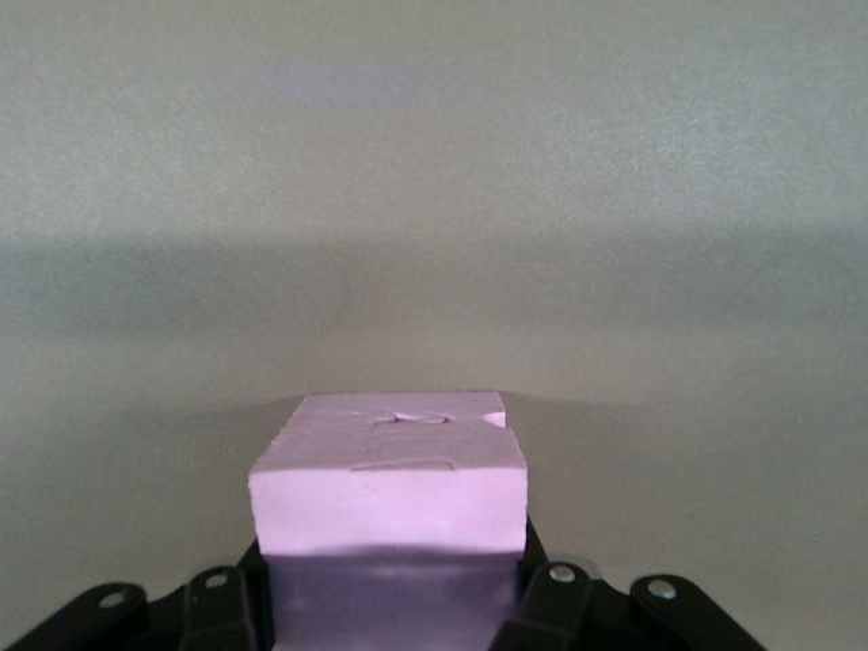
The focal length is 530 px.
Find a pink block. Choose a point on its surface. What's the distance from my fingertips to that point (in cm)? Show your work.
Where the fingertips would meet: pixel (402, 518), depth: about 16.4 cm
Pink block: pixel (375, 474), depth: about 11.0 cm
Forward = object depth - fingertip depth = 11.0 - 16.4 = -5.4 cm
Right of the fingertips: about -0.2 cm
Down from the fingertips: about -2.9 cm
Straight-line distance = sqrt(forward^2 + right^2 + down^2) = sqrt((-5.4)^2 + (-0.2)^2 + (-2.9)^2) = 6.1 cm
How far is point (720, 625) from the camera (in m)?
0.094
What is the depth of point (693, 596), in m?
0.102
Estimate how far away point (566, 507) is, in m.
0.183
